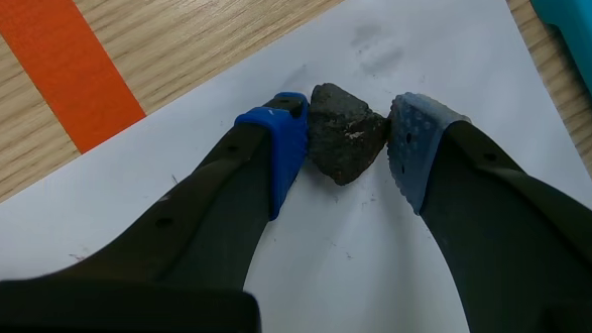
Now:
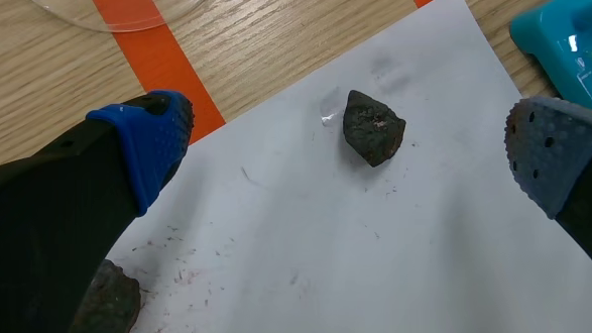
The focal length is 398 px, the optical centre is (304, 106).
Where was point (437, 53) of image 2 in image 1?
[436, 21]
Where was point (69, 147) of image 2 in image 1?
on the gripper
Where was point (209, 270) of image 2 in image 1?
hidden
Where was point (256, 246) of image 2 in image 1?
hidden
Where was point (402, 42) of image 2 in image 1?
[393, 5]
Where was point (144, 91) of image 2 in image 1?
[25, 72]
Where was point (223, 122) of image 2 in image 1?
[142, 115]
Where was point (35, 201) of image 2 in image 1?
on the gripper
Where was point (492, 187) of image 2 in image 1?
hidden
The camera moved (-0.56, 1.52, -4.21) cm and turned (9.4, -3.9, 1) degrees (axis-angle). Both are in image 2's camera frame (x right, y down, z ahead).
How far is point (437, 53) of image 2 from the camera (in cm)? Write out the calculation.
Match in image 1: (436, 21)
Lens distortion: small
With the camera's turn undone = (436, 21) rotated by (-9.4, 3.9, -1) degrees = (463, 84)
Disparity in y = 84 - 53 = 31 px
Pixels from centre = 84 - 106 = -22 px
Depth = (focal length * move down - pixels from centre * move ahead) / disparity = (398 * 1.52 - (-22) * (-4.21)) / 31 = (604.96 - 92.62) / 31 = 512.34 / 31 = 16.5 cm
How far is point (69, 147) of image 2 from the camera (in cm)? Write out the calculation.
Match in image 1: it moves with the camera, so can't triangulate
Depth by eye ≈ 7.6 cm
